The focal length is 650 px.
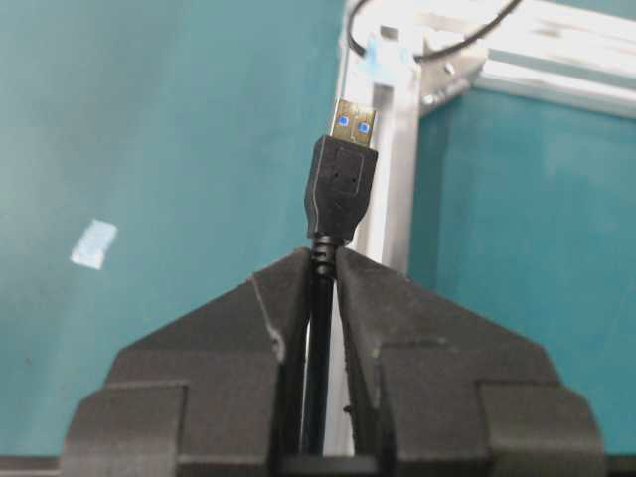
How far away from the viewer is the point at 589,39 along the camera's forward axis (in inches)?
10.68

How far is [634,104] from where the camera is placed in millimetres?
280

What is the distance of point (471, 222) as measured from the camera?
263 mm

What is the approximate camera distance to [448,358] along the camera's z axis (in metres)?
0.08

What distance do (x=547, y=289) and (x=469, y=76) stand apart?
9.3 centimetres

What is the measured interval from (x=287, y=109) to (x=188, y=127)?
41 millimetres

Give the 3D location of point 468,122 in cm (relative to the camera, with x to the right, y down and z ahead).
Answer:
(6.7, -5.4, 27.9)

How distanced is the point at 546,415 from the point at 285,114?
0.695ft

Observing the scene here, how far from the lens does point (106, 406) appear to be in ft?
0.23

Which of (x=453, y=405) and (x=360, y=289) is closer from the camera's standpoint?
(x=453, y=405)

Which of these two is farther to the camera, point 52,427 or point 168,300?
point 168,300

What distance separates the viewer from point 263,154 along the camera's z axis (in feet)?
0.84

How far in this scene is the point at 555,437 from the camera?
0.07 m

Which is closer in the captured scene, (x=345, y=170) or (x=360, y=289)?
(x=360, y=289)

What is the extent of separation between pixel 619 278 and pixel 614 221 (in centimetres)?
2.6

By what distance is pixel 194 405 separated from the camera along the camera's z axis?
7.1 cm

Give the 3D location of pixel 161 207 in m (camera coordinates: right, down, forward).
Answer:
(-0.057, -0.015, 0.242)

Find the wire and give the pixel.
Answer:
(343, 180)
